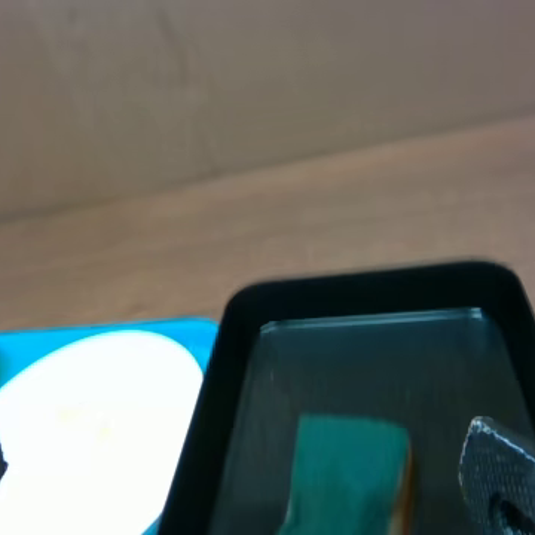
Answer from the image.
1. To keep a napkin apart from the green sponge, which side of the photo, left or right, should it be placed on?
left
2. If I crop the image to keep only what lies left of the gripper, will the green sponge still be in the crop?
no
